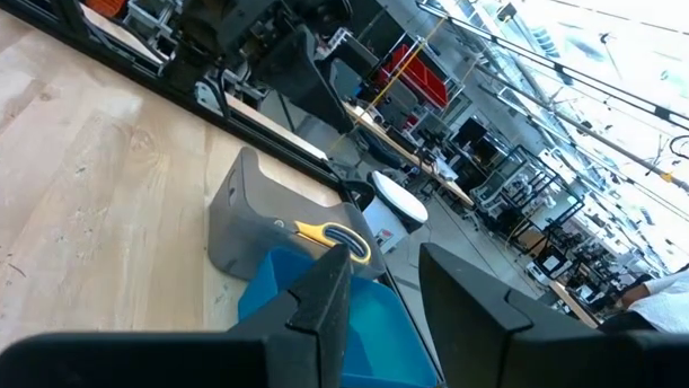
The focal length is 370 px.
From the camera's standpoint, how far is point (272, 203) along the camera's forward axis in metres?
0.445

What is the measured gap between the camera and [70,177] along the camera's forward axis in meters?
0.330

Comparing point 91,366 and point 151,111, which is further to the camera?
point 151,111

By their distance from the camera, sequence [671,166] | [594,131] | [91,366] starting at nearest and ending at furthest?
[91,366]
[671,166]
[594,131]

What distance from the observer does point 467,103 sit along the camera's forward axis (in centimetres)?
502.5

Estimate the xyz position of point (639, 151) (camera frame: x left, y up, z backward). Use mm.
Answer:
(-3570, 512, -4339)

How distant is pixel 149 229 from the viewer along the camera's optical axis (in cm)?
34.8

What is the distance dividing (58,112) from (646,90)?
5.235 metres

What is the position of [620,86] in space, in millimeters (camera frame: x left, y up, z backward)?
(-3214, 1254, -4182)

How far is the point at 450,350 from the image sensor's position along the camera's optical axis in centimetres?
8.1

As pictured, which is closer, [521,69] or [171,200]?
[171,200]

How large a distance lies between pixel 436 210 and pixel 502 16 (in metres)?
2.605

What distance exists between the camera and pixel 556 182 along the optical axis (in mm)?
4702

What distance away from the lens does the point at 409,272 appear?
3144mm

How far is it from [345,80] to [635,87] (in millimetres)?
3776

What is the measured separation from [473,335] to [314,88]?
0.270 m

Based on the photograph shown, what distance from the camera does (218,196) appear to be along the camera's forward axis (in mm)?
427

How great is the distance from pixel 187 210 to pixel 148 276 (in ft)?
0.369

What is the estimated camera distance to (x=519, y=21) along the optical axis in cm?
463.9

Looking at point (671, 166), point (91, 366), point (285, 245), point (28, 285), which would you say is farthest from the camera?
point (671, 166)

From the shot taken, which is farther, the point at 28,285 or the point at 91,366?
the point at 28,285

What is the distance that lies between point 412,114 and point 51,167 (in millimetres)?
3419

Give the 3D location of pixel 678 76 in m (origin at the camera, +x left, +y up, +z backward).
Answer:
(-3.399, 1.201, -3.661)
